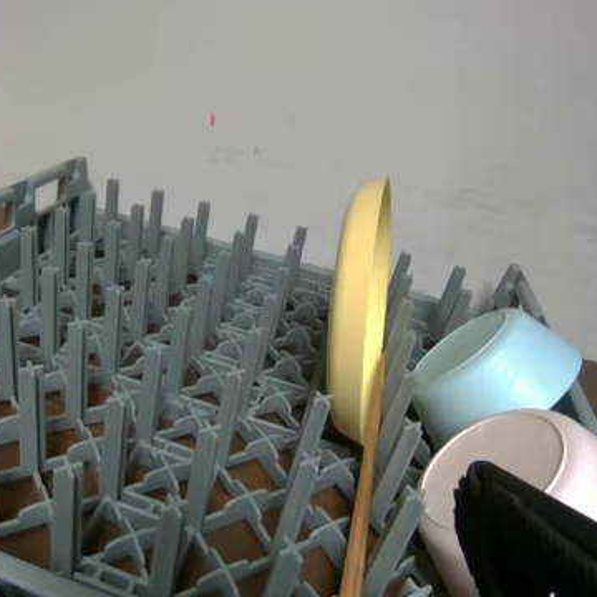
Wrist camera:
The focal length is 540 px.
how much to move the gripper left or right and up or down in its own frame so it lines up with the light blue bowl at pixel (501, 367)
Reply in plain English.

The alignment correction needed for the light blue bowl at pixel (501, 367) in the end effector's frame is 0.178 metres right and 0.115 metres down.

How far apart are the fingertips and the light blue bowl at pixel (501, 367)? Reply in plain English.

The separation between the fingertips and the light blue bowl at pixel (501, 367) measures 0.302 metres.

